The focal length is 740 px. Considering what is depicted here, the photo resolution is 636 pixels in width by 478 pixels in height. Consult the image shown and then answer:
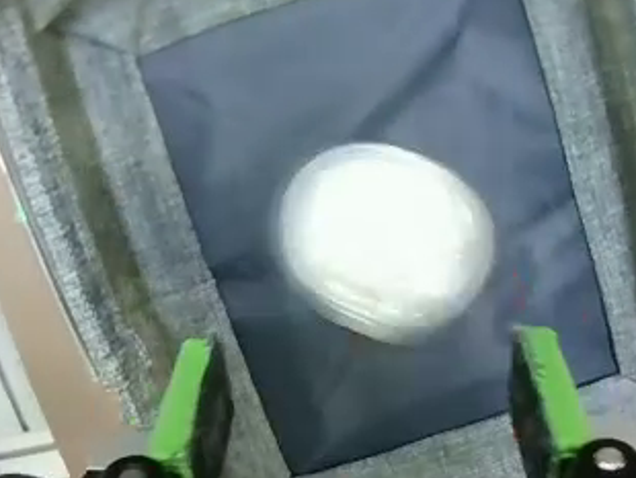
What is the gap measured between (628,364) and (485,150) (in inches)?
4.74

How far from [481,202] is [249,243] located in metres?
0.100

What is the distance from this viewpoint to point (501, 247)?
12.43 inches

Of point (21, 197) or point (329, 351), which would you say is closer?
point (21, 197)

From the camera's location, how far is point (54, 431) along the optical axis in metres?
0.346

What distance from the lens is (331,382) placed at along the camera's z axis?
0.330 meters

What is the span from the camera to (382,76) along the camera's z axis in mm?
298

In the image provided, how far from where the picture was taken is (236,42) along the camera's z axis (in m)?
0.294

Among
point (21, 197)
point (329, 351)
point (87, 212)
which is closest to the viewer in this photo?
point (21, 197)

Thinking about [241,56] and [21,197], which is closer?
[21,197]

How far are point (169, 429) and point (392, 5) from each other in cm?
22.1

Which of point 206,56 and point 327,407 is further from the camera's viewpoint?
point 327,407

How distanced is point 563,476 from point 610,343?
24.2 cm

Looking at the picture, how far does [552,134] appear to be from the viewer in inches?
11.94

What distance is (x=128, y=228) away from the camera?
0.311 metres

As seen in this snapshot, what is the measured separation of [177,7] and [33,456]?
1.165 feet

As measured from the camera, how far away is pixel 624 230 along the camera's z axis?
30.6 cm

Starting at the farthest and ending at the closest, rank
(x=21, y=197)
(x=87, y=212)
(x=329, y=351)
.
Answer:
(x=329, y=351)
(x=87, y=212)
(x=21, y=197)

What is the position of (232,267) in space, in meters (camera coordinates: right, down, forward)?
(-0.037, 0.013, 0.318)

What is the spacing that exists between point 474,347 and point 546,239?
2.29 inches

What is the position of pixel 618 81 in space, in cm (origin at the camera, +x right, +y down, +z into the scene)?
(12.5, -6.4, 28.6)

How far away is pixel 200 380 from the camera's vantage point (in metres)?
0.130

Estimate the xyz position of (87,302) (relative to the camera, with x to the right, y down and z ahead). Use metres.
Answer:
(-0.078, 0.022, 0.244)
